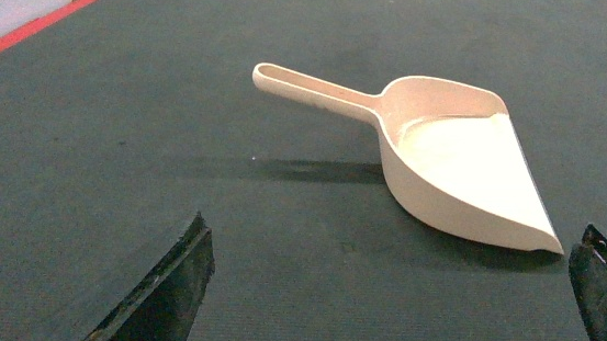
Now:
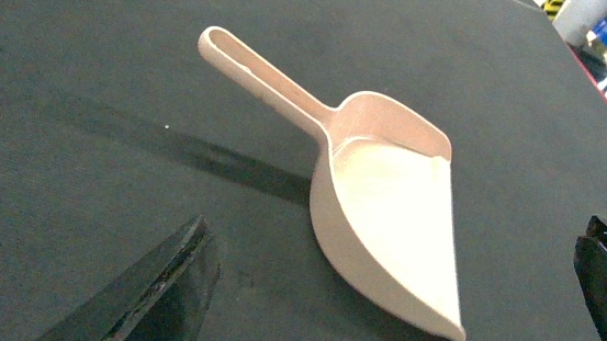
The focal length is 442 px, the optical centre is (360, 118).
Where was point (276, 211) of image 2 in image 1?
[359, 193]
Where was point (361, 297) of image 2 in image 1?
[453, 238]
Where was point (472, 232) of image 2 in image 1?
[549, 166]
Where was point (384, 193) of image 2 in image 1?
[452, 156]
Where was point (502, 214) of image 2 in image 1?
[577, 144]
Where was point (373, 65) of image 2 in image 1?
[414, 65]
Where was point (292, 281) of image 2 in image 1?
[387, 239]
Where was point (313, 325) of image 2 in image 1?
[415, 266]
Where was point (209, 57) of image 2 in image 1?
[264, 86]
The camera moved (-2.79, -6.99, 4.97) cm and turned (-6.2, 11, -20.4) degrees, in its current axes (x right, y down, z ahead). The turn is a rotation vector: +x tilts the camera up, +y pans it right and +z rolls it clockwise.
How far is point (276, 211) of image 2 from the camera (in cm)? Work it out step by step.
Same point in image 1: (359, 193)
Lens distortion: small
Corrected for the turn = (359, 193) rotated by (6.2, -11, 20.4) degrees = (257, 126)
Shift in y = 126 - 211 = -85 px
Pixels from centre = 126 - 118 = 8 px
Depth = (focal length * move down - pixels from centre * move ahead) / shift = (442 * (-6.99) - 8 * 4.97) / (-85) = (-3089.58 - 39.76) / (-85) = -3129.34 / (-85) = 36.8 cm
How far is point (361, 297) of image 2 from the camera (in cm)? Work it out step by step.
Same point in image 1: (453, 238)
Lens distortion: small
Corrected for the turn = (453, 238) rotated by (6.2, -11, 20.4) degrees = (330, 197)
Shift in y = 197 - 297 = -100 px
Pixels from centre = 197 - 118 = 79 px
Depth = (focal length * move down - pixels from centre * move ahead) / shift = (442 * (-6.99) - 79 * 4.97) / (-100) = (-3089.58 - 392.63) / (-100) = -3482.21 / (-100) = 34.8 cm
